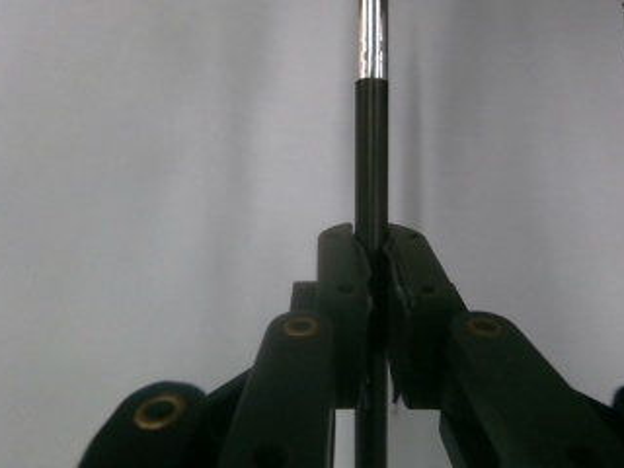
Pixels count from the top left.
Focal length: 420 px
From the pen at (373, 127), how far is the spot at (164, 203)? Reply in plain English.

11.3 cm or so.

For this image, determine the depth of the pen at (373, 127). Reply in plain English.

It's 9.9 cm away.

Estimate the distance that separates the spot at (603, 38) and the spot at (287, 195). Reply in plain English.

About 17.7 cm.

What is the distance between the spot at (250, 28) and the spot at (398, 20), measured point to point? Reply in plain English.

About 7.5 cm apart.

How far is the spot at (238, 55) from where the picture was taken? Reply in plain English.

Estimated at 21.0 cm.

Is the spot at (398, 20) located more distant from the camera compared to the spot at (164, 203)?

Yes

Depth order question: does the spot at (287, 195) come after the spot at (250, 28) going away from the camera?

No

